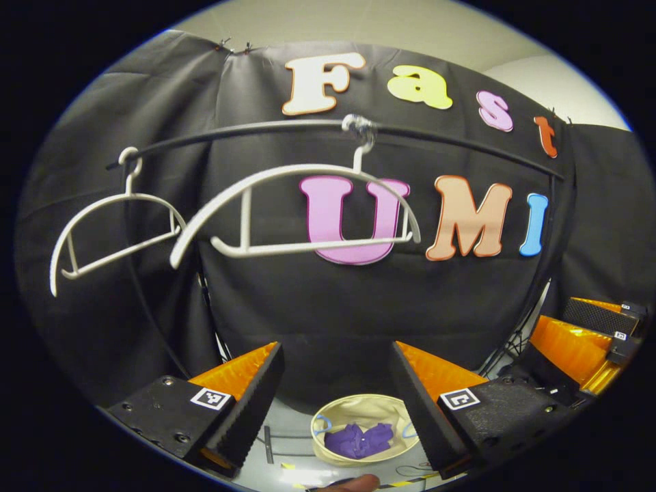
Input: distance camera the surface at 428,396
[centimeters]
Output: 7.1 centimeters or so.
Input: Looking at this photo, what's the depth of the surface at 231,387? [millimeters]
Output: Maybe 81 millimeters.
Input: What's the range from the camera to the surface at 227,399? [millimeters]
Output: Roughly 63 millimeters.
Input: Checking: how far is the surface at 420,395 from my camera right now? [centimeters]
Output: I'd estimate 7.4 centimeters.
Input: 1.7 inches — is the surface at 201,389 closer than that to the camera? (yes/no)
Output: no
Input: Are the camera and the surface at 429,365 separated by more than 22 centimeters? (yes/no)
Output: no
